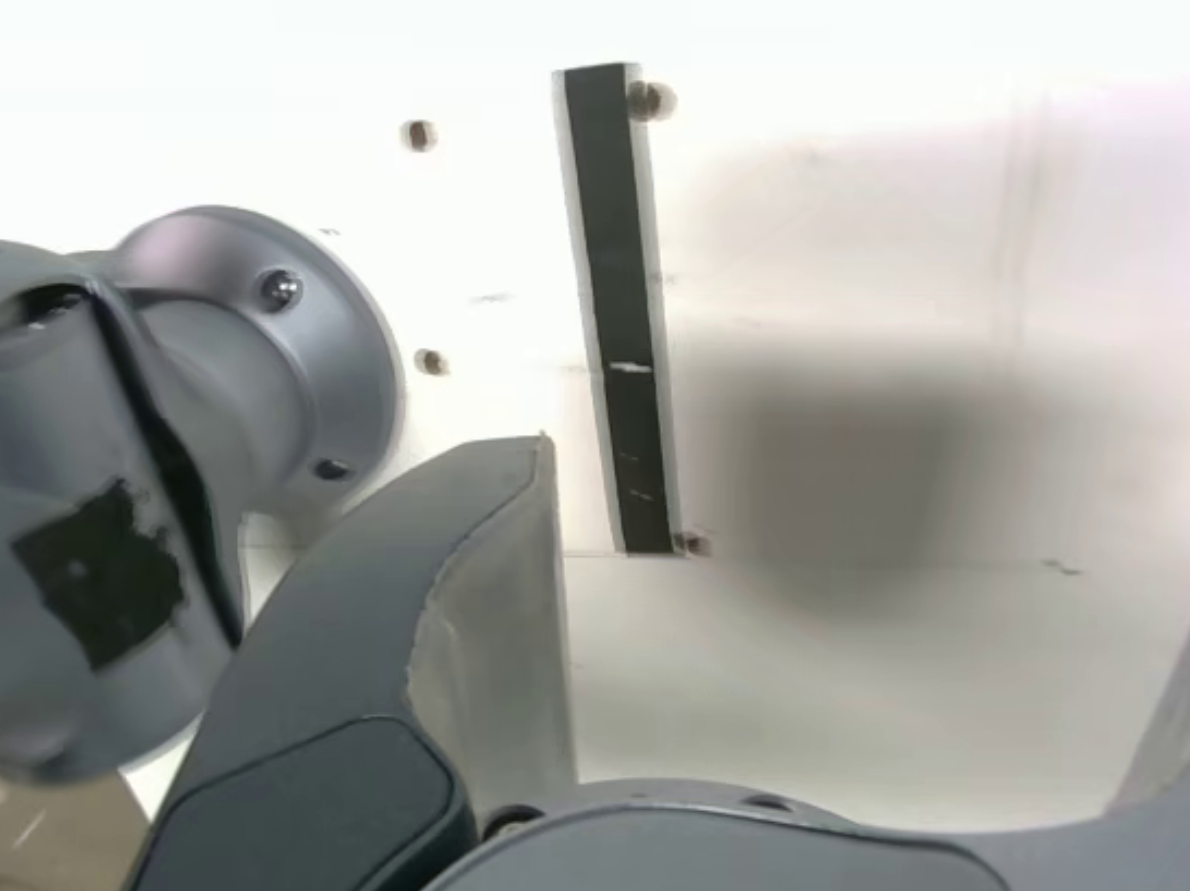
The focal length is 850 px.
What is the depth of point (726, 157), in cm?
21.7
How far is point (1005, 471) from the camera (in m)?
0.245
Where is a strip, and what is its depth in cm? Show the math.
Location: (615, 306)
Opposite edges: (603, 64), (650, 554)
Size in the image = √((650 − 603)² + (554 − 64)²) = 492 px
Real size ≈ 14.8 cm
Depth = focal length × real size ÷ size in the image = 850 × 14.8 ÷ 492 = 25.6 cm
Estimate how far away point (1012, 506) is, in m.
0.251
